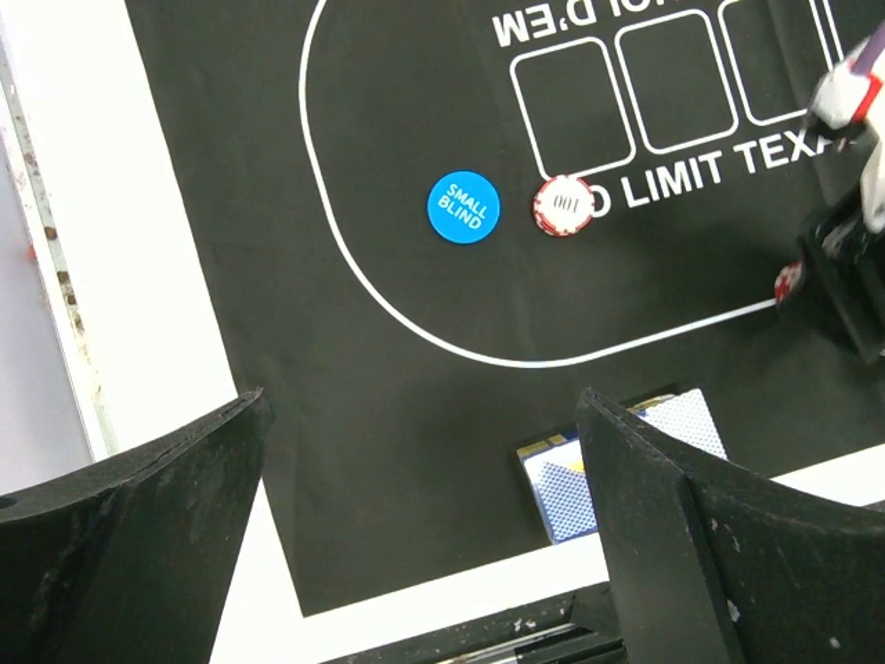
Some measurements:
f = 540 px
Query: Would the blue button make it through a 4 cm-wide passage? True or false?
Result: false
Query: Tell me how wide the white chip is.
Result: 4.1 cm
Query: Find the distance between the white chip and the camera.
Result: 37.4 cm
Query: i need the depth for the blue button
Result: 37.9 cm
